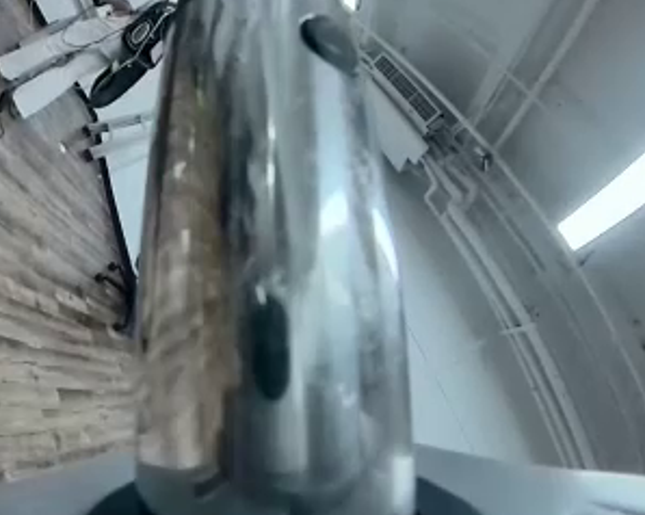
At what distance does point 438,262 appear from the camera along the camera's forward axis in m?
3.154

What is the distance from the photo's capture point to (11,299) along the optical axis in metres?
1.043

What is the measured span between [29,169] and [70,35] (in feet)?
2.970

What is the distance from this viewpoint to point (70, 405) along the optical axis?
1.169 m

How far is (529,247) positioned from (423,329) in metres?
1.143

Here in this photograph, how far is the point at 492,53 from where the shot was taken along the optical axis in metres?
2.368

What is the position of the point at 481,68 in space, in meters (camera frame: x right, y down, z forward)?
(1.403, -1.608, 2.539)

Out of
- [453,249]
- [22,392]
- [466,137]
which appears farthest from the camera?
[453,249]

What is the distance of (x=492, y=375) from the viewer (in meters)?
2.779

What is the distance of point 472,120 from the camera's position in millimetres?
2745

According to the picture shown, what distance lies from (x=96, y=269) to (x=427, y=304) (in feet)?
9.253

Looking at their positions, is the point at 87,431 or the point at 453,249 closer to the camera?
the point at 87,431

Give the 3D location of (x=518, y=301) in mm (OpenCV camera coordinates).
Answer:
(1525, 333, 2418)

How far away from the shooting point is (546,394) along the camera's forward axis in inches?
91.00

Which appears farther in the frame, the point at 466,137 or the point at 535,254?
the point at 466,137

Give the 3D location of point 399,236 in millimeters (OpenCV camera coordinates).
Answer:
(749, -200, 3210)

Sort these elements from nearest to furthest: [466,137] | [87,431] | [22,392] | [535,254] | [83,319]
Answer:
[22,392]
[87,431]
[83,319]
[535,254]
[466,137]

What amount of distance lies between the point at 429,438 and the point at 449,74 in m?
3.222

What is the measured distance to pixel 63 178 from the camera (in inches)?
81.47

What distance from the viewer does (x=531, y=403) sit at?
2711 millimetres

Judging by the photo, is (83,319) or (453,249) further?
(453,249)

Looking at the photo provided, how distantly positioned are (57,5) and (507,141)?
15.424 feet

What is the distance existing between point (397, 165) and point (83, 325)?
305.9 cm
